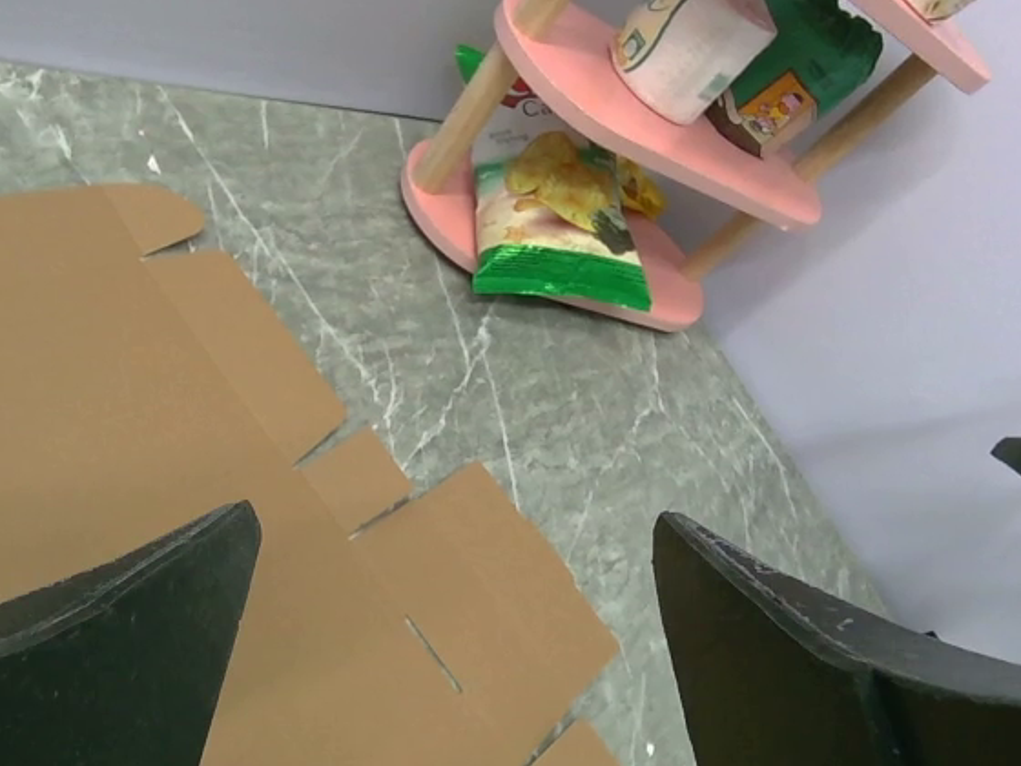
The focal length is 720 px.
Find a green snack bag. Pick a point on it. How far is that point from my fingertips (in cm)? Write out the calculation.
Where the fingertips would meet: at (450, 523), depth ≈ 14.9 cm
Green snack bag: at (551, 225), depth ≈ 61.9 cm
Forward = object depth − fingertip depth = 61.9 − 14.9 = 47.0 cm
Right of the fingertips ≈ 6.9 cm
Down from the fingertips ≈ -20.3 cm
Distance = √(forward² + right² + down²) = √(47.0² + 6.9² + (-20.3)²) = 51.7 cm
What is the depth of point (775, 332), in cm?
86.3
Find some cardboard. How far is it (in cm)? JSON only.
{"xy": [99, 393], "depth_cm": 42.5}
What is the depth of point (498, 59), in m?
0.549
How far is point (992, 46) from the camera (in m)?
0.662
